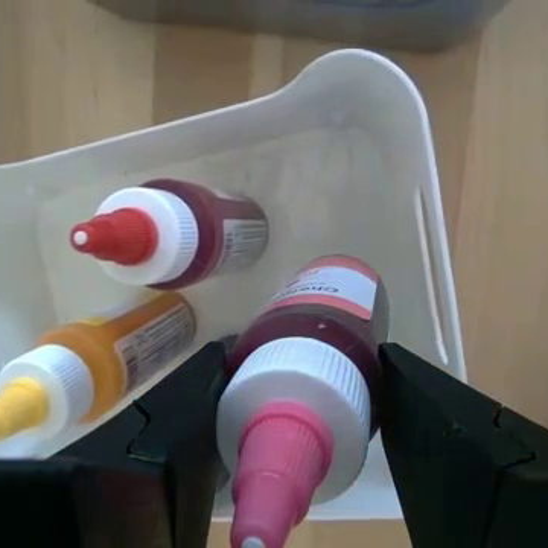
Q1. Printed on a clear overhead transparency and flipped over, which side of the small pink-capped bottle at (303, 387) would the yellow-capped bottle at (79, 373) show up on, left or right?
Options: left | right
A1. right

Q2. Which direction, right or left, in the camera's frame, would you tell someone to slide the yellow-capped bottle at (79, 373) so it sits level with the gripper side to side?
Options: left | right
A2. right

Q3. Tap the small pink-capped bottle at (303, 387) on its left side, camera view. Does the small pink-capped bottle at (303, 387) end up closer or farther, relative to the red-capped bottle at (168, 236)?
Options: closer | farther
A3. farther

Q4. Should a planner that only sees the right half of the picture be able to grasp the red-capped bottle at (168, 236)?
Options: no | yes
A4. no

